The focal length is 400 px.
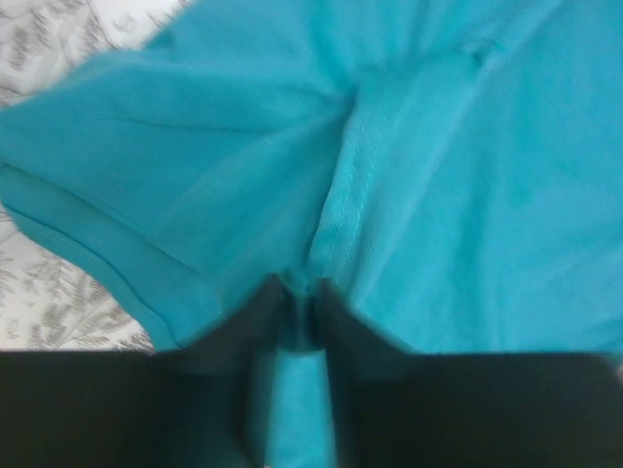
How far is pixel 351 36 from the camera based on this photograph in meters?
0.187

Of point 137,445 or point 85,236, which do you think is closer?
point 137,445

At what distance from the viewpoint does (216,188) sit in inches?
7.73

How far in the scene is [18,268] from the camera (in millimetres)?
196

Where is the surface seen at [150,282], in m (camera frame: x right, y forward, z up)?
(-0.085, 0.207, -0.025)

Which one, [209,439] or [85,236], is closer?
[209,439]

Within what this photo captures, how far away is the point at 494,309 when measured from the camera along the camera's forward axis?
0.833ft

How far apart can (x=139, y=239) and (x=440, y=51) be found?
0.579 feet

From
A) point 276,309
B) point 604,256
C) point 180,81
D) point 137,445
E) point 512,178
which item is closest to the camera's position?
point 137,445

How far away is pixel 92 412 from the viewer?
0.030 metres

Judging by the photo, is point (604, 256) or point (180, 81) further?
point (604, 256)

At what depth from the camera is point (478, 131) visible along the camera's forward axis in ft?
0.704

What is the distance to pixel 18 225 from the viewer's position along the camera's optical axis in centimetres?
18.6

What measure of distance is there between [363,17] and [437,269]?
0.465 ft

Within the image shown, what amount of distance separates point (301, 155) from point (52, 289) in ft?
0.483

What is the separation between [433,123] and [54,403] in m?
0.196

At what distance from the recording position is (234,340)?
85mm

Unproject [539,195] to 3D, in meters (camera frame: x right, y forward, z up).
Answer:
(0.134, 0.236, 0.022)

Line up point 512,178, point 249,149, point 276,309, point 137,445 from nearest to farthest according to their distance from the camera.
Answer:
1. point 137,445
2. point 276,309
3. point 249,149
4. point 512,178

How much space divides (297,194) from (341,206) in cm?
2.8

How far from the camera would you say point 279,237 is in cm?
20.4

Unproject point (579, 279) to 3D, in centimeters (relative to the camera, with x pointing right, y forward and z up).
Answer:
(17.4, 26.0, -2.9)

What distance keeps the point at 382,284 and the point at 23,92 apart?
0.203m
